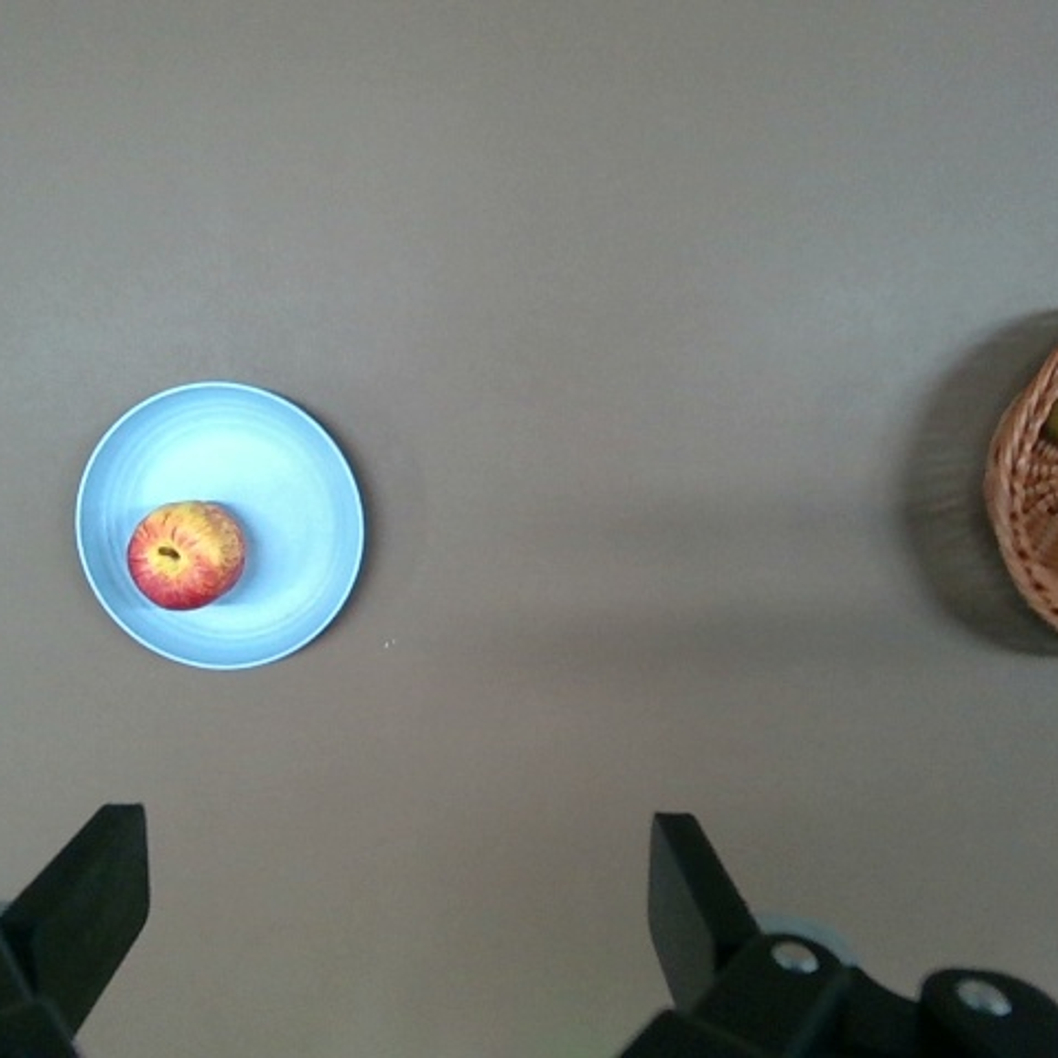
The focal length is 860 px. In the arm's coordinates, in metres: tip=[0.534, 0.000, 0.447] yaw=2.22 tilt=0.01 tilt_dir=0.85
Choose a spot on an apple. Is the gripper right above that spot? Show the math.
Apple: at (186, 545)
Spot straight below the gripper: (439, 564)
Error right in the image ≈ -0.160 m
Error up in the image ≈ 0.024 m
Image right, in the arm's axes = (cos(yaw), sin(yaw)) = (cos(2.22), sin(2.22)) = (-0.605, 0.797)
Image up, in the arm's axes = (-sin(yaw), cos(yaw)) = (-0.797, -0.605)
Move = error right × image right + error up × image up = -0.160 × (-0.605, 0.797) + 0.024 × (-0.797, -0.605) = (0.078, -0.142) m
Target = tip + move = (0.534, 0.000) + (0.078, -0.142) = (0.612, -0.142) m
Length of the move = √(0.078² + (-0.142)²) = 0.162 m
Lined up (within 0.02 m)? 0.162 ≥ 0.02, so no
